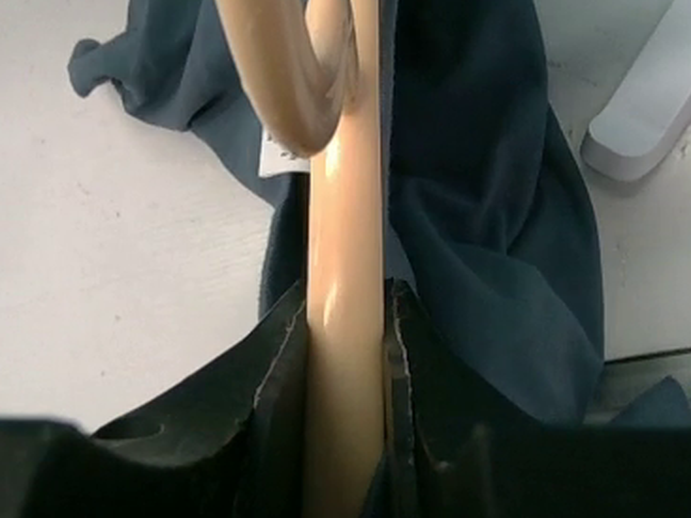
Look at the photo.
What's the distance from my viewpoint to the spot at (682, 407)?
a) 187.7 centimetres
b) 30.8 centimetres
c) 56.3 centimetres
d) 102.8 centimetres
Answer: b
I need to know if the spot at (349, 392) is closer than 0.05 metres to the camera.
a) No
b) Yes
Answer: a
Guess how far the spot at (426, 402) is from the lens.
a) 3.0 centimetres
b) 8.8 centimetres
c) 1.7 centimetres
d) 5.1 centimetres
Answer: b
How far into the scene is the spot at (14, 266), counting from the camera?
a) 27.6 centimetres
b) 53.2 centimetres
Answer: b
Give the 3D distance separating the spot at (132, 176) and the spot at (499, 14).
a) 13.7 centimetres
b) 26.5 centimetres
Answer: b
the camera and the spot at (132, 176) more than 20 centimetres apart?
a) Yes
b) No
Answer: a
